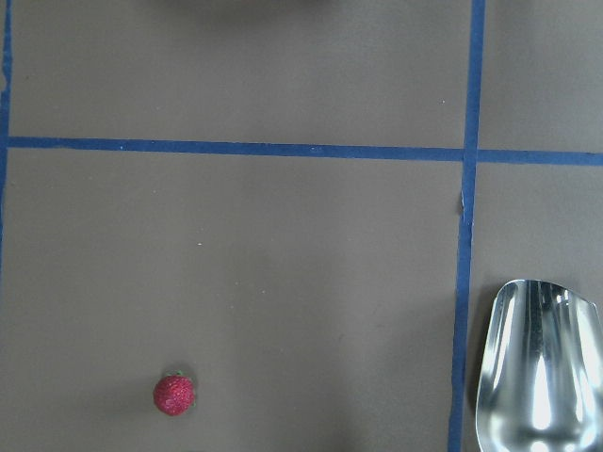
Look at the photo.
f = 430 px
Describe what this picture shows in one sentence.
A small red berry-like item and a shiny, curved metal object are on a grey surface marked with blue lines.
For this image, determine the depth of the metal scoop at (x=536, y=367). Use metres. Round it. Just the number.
0.32
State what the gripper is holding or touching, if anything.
The gripper isn't visibly holding or touching anything.
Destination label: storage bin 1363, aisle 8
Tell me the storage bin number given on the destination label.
Bin 1363
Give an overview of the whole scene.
The view looks down on a grey surface divided by straight blue lines. A small red berry-like item sits toward the lower left, and a shiny silver metal object with a curved surface is at the lower right. Most of the surface between them is empty.
